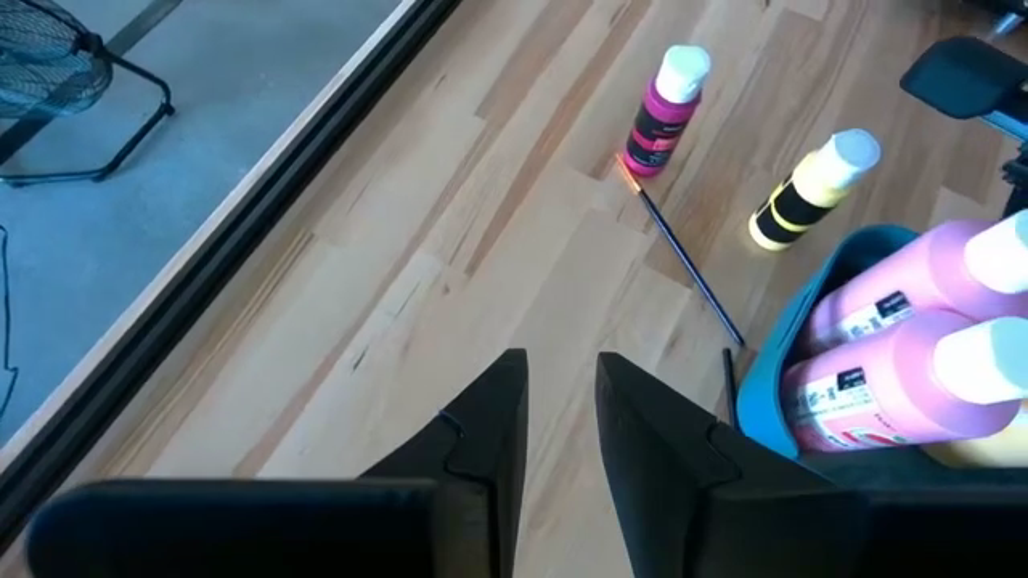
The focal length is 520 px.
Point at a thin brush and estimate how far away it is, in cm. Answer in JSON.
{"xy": [627, 174], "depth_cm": 38.5}
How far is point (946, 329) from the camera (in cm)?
19.8
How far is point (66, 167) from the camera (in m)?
1.349
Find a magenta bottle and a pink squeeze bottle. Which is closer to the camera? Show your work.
Magenta bottle: pixel (677, 87), depth: about 30.3 cm
Pink squeeze bottle: pixel (922, 384), depth: about 19.4 cm
Comparison: 19.4 < 30.3
Closer to the camera: pink squeeze bottle
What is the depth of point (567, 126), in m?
0.399
